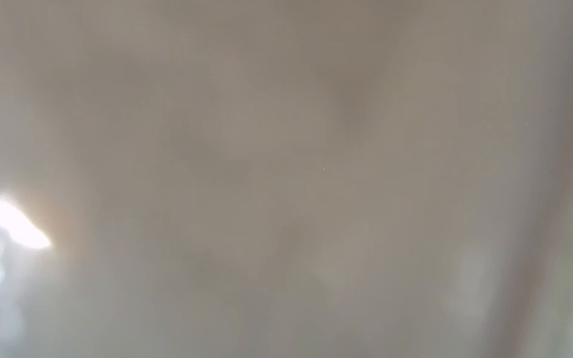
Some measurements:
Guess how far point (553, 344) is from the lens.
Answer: 0.136 m.
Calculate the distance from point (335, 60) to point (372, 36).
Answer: 0.011 m.
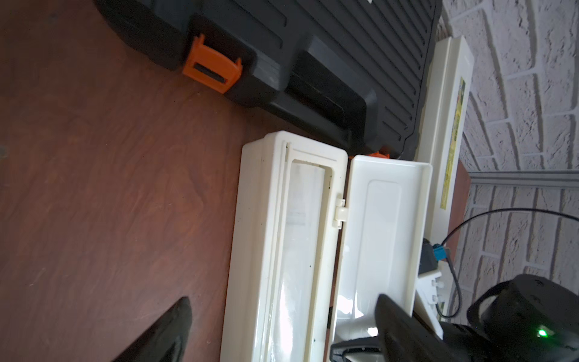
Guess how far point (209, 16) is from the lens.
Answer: 0.121 m.
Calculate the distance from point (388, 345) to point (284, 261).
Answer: 0.105 m.
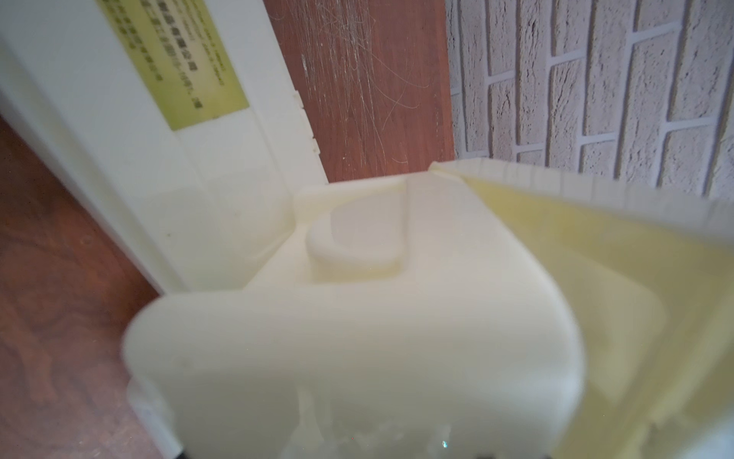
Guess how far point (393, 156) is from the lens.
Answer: 0.328 m.
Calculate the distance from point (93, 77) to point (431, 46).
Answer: 0.430 m.
